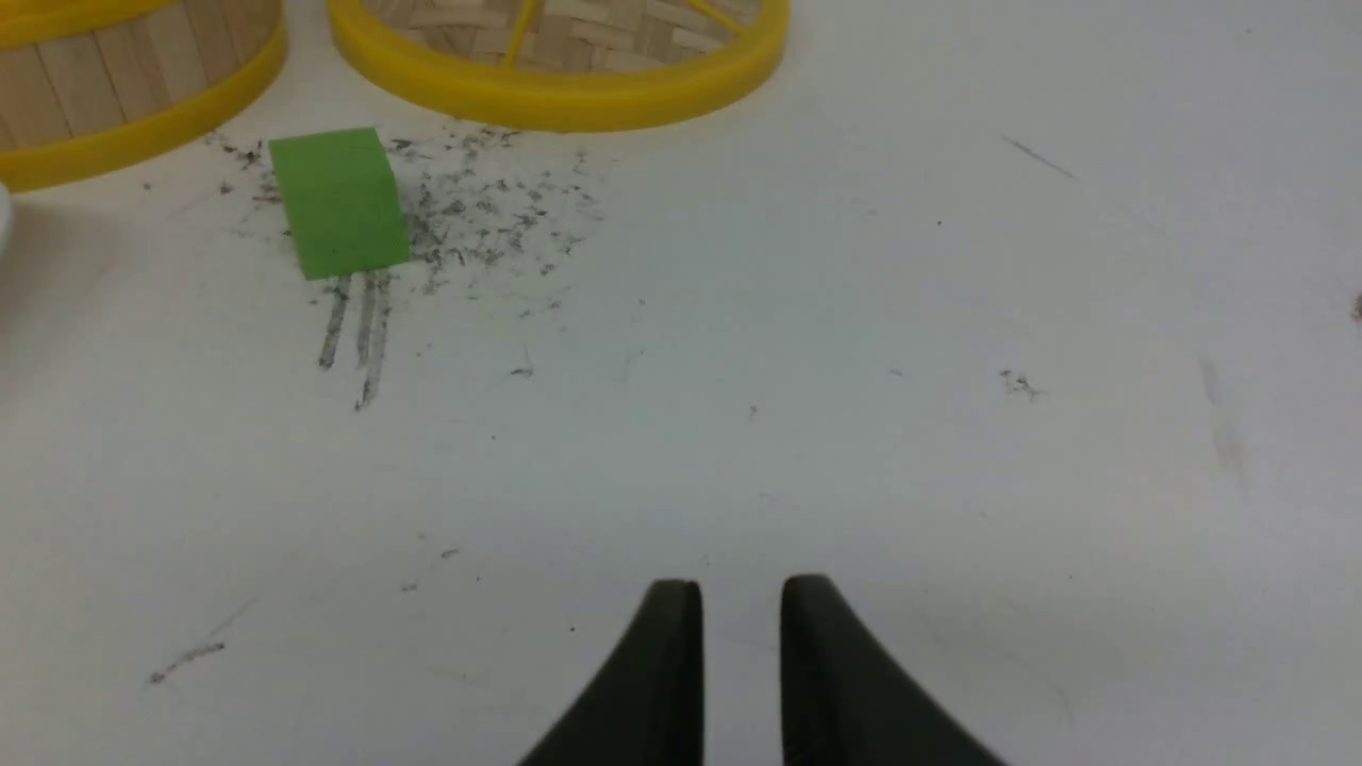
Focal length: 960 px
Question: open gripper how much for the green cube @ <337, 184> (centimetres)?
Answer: 3.5 centimetres

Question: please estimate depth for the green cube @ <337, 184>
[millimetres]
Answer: 308 millimetres

